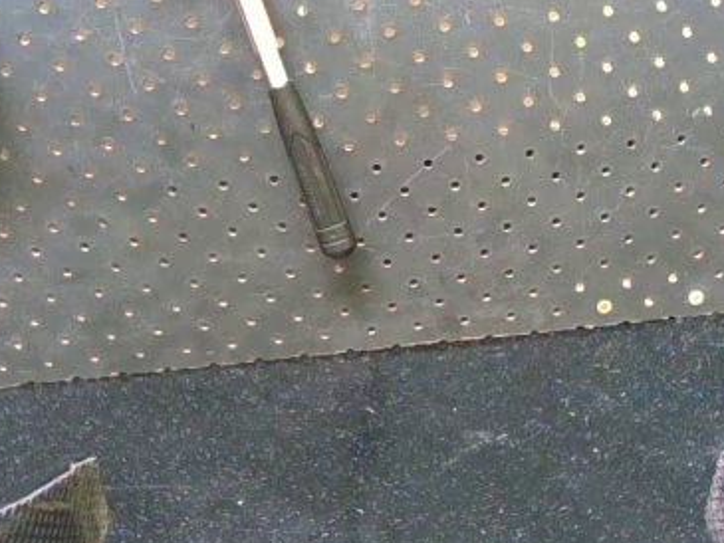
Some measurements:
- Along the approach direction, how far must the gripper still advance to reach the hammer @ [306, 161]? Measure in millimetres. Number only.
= 230
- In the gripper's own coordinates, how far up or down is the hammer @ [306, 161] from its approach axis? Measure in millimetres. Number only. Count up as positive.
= -32
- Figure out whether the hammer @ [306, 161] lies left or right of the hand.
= left
